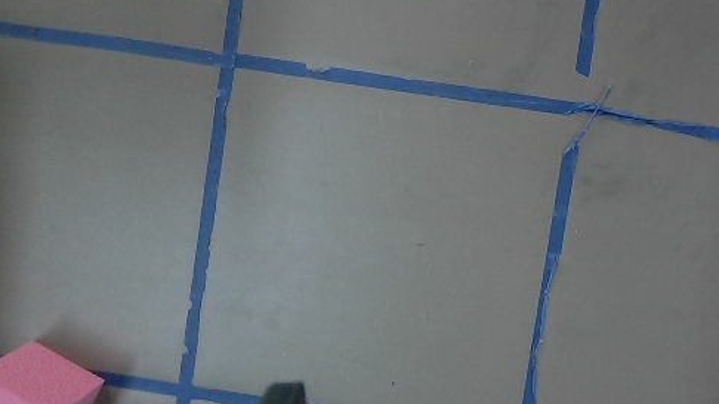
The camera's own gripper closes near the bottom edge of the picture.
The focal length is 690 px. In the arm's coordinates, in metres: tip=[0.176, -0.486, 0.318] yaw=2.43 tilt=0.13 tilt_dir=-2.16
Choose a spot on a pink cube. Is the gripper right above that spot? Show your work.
Pink cube: pixel (37, 395)
Where the gripper would land: (490, 242)
Gap right in the picture ~ -0.294 m
Gap up in the picture ~ -0.088 m
Picture right, in the arm's axes = (cos(yaw), sin(yaw)) = (cos(2.43), sin(2.43)) = (-0.757, 0.653)
Picture up, in the arm's axes = (-sin(yaw), cos(yaw)) = (-0.653, -0.757)
Move = gap right * picture right + gap up * picture up = -0.294 * (-0.757, 0.653) + (-0.088) * (-0.653, -0.757) = (0.280, -0.125) m
Target = tip + move = (0.176, -0.486) + (0.280, -0.125) = (0.456, -0.611) m
Distance to move = sqrt(0.280**2 + (-0.125)**2) = 0.307 m
Lined up (within 0.02 m)? 0.307 >= 0.02, so no
